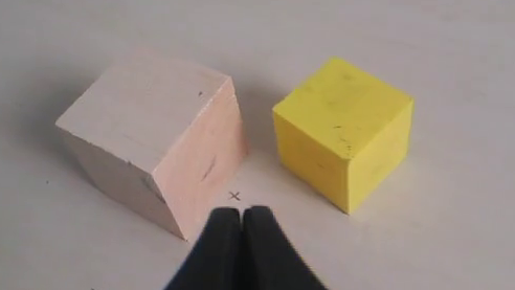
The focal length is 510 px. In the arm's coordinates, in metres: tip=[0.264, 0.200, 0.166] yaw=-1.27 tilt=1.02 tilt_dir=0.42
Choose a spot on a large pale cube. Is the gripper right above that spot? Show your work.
Large pale cube: at (154, 138)
Going straight down, the gripper lands: below the picture
Gap right in the picture ≈ -0.068 m
Gap up in the picture ≈ 0.115 m
Picture right, in the arm's axes = (cos(yaw), sin(yaw)) = (cos(-1.27), sin(-1.27)) = (0.296, -0.955)
Picture up, in the arm's axes = (-sin(yaw), cos(yaw)) = (0.955, 0.296)
Move = gap right × picture right + gap up × picture up = -0.068 × (0.296, -0.955) + 0.115 × (0.955, 0.296) = (0.090, 0.099) m
New position = tip + move = (0.264, 0.200) + (0.090, 0.099) = (0.354, 0.299) m
Distance to move = √(0.090² + 0.099²) = 0.134 m
Lined up (within 0.02 m)? 0.134 ≥ 0.02, so no
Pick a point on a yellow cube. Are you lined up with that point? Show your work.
Yellow cube: at (343, 128)
Going straight down, the gripper lands: below the picture
Gap right in the picture ≈ 0.039 m
Gap up in the picture ≈ 0.125 m
Picture right, in the arm's axes = (cos(yaw), sin(yaw)) = (cos(-1.27), sin(-1.27)) = (0.296, -0.955)
Picture up, in the arm's axes = (-sin(yaw), cos(yaw)) = (0.955, 0.296)
Move = gap right × picture right + gap up × picture up = 0.039 × (0.296, -0.955) + 0.125 × (0.955, 0.296) = (0.131, 0.000) m
New position = tip + move = (0.264, 0.200) + (0.131, 0.000) = (0.395, 0.200) m
Distance to move = √(0.131² + 0.000²) = 0.131 m
Lined up (within 0.02 m)? 0.131 ≥ 0.02, so no
